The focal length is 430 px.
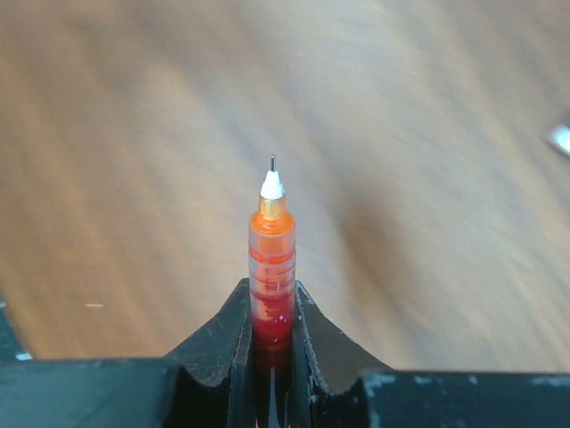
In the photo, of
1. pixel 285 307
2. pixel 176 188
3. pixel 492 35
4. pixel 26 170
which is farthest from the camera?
pixel 26 170

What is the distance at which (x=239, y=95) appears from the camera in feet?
0.797

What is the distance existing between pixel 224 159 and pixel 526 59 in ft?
0.530

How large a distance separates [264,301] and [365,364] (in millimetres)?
27

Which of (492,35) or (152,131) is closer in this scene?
(492,35)

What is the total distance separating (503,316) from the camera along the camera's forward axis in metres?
0.220

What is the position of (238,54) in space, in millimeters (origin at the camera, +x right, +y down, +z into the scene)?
(-26, -88, 241)

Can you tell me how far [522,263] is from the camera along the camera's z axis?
216 millimetres

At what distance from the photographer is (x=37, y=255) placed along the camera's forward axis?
283 mm

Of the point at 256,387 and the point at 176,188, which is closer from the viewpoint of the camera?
the point at 256,387

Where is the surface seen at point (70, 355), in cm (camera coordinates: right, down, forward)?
(-14.8, 9.8, 28.5)

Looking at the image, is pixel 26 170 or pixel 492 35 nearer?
pixel 492 35

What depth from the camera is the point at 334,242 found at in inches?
9.34

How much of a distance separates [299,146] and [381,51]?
64 millimetres

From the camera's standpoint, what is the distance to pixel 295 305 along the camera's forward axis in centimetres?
11.3

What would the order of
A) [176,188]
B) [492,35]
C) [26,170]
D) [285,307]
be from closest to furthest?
[285,307] → [492,35] → [176,188] → [26,170]

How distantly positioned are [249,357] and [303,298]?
0.099 ft

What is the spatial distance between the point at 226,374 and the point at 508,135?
0.199 m

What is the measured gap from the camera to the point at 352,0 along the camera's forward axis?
22.6 centimetres

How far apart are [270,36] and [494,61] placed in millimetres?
115

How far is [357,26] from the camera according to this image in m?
0.226

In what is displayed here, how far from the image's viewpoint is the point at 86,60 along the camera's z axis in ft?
0.863

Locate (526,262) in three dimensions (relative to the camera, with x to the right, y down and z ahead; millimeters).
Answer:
(122, 25, 216)
